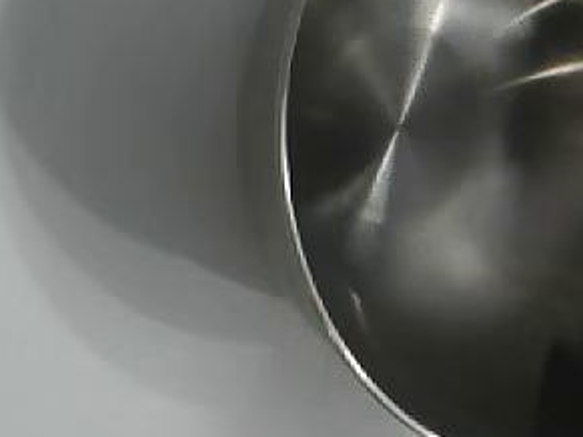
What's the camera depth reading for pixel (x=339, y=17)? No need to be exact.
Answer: around 35 cm
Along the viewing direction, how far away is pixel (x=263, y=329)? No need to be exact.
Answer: around 37 cm
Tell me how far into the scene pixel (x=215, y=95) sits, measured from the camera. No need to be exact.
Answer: around 36 cm
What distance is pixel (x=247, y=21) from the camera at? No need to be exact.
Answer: around 35 cm
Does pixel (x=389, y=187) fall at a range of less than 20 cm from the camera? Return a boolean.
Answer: false
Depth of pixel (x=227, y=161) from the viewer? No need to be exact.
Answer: around 36 cm
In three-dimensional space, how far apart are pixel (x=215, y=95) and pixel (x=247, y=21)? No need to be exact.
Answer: around 3 cm
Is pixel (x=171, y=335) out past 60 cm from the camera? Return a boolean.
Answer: false
